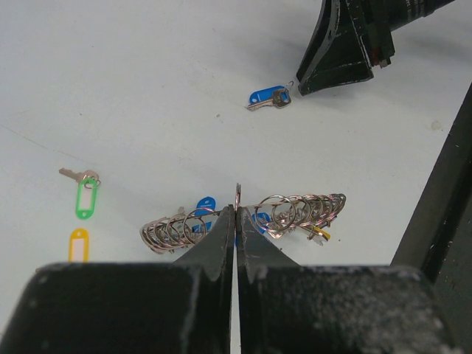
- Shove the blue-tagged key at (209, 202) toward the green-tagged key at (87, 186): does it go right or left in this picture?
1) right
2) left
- 2
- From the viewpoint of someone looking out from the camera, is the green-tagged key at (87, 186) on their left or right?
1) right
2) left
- 2
